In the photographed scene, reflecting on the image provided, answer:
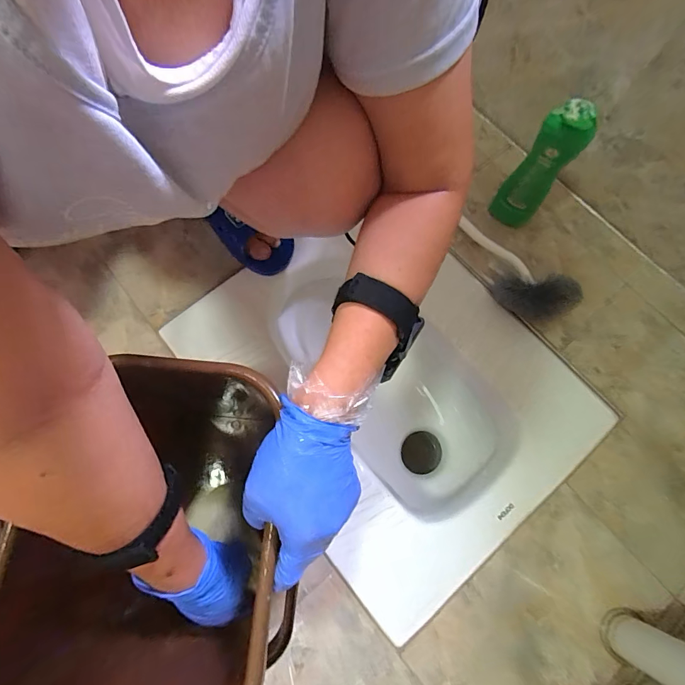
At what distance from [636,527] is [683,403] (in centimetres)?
18.8

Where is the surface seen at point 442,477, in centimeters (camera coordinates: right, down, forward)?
(19.2, 25.8, 75.3)

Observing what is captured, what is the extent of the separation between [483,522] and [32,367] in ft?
1.679

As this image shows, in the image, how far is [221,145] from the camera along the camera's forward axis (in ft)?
0.699

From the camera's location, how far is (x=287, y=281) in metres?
0.615

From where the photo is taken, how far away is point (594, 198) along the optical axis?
25.12 inches

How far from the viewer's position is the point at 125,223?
23.6 cm

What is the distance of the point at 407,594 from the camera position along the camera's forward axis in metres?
0.483

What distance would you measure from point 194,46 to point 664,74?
602 millimetres

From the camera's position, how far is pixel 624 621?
1.479 ft

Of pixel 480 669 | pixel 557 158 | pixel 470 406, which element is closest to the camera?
pixel 480 669

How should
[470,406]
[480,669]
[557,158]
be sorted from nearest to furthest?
[480,669] → [557,158] → [470,406]

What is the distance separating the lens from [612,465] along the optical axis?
534mm

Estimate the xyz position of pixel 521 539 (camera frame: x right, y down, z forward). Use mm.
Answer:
(229, 253, 506)

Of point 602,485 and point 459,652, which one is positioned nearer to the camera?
point 459,652

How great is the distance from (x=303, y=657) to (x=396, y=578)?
138 mm

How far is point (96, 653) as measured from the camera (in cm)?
43.2

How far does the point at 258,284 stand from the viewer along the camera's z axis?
23.88 inches

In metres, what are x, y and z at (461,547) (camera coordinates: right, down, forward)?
(0.150, 0.259, 0.499)

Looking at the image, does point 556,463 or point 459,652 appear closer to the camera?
point 459,652

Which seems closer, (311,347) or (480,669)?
(480,669)

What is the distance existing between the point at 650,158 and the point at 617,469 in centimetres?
43.5

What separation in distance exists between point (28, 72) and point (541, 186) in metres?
0.614
